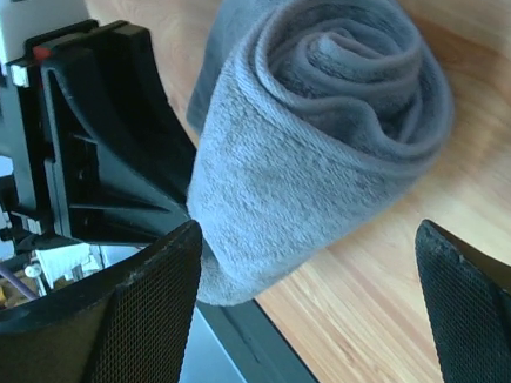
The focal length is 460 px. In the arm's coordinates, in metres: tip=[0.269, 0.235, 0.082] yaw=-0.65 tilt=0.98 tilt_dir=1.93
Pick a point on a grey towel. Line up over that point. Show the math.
Grey towel: pixel (330, 93)
Going straight down, the gripper lands at: (364, 212)
Offset right in the picture ≈ -0.015 m
Offset up in the picture ≈ 0.041 m
Picture right, in the arm's axes = (cos(yaw), sin(yaw)) = (cos(-0.65), sin(-0.65)) = (0.796, -0.605)
Picture up, in the arm's axes = (-sin(yaw), cos(yaw)) = (0.605, 0.796)
Move = offset right · picture right + offset up · picture up = -0.015 · (0.796, -0.605) + 0.041 · (0.605, 0.796) = (0.013, 0.042) m
New position = tip + move = (0.269, 0.235) + (0.013, 0.042) = (0.282, 0.277) m
Distance to move = √(0.013² + 0.042²) = 0.044 m
Lined up before moving (within 0.02 m)? 0.044 ≥ 0.02, so no
